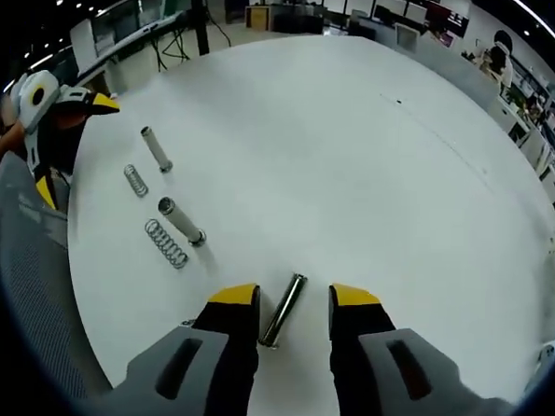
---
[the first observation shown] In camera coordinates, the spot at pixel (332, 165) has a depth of 7.6 inches.
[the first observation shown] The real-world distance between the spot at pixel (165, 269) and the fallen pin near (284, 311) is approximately 4.0 inches.
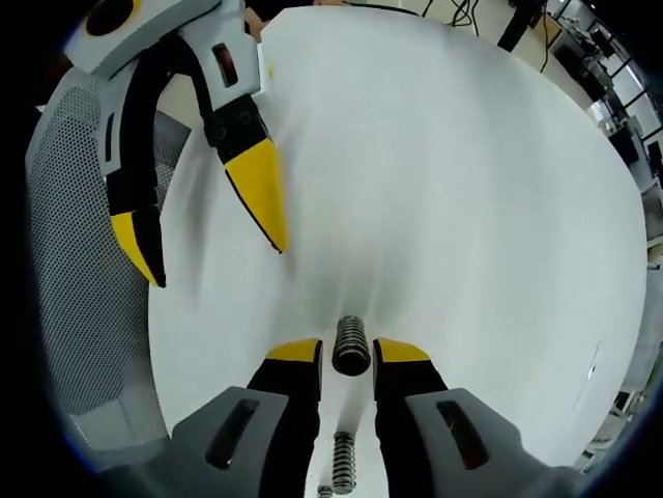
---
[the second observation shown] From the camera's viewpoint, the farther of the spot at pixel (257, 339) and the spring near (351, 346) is the spot at pixel (257, 339).
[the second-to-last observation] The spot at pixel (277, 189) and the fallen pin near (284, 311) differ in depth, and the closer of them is the fallen pin near (284, 311).
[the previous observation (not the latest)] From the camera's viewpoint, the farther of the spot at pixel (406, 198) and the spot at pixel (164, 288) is the spot at pixel (406, 198).
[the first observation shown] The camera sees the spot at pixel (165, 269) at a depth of 5.6 inches.
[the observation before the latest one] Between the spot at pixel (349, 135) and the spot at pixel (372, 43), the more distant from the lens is the spot at pixel (372, 43).
